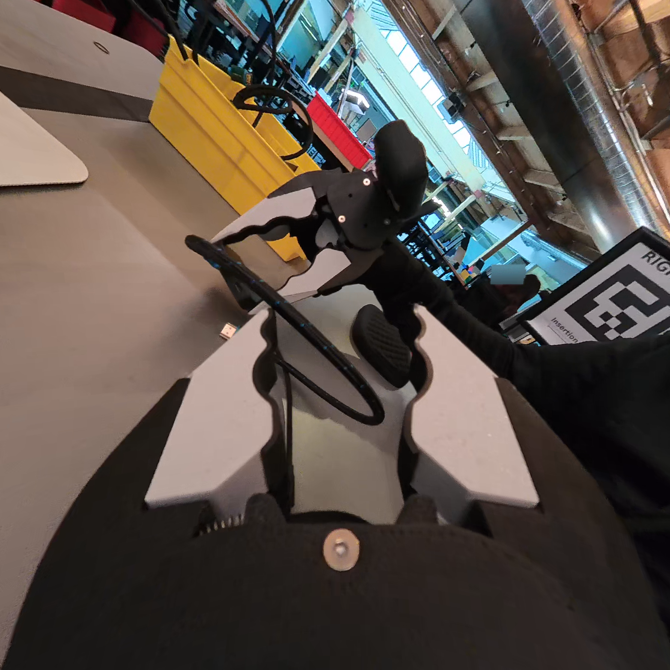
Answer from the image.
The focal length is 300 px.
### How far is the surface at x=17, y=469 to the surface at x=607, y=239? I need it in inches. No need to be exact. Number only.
232

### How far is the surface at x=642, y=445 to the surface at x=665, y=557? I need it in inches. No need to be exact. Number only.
4

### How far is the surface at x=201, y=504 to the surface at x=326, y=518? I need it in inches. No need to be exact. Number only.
8

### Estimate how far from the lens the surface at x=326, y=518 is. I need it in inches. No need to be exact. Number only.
9

